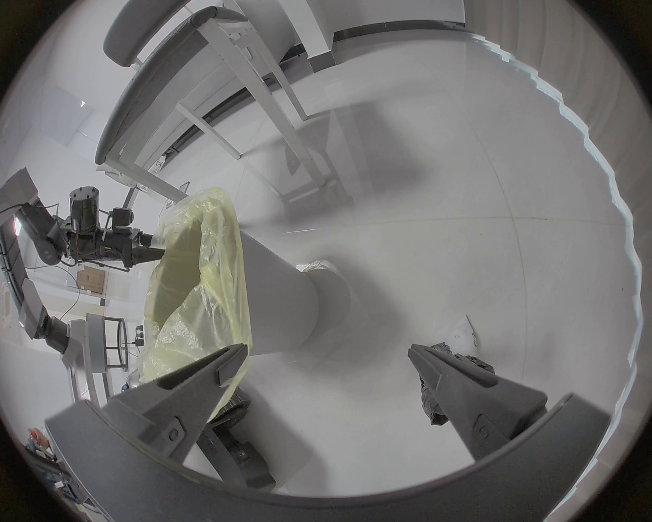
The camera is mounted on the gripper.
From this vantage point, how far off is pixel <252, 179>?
57.5 cm.

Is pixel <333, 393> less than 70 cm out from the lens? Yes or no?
Yes.

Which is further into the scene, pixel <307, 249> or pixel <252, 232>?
Pixel <252, 232>.

